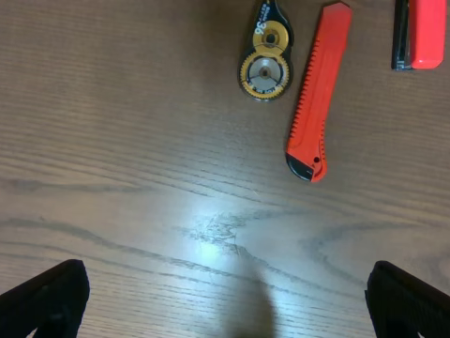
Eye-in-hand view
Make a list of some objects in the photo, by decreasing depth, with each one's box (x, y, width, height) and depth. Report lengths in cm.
1. red utility knife: [286, 3, 66, 179]; 26.0 cm
2. red and black stapler: [391, 0, 55, 70]; 21.6 cm

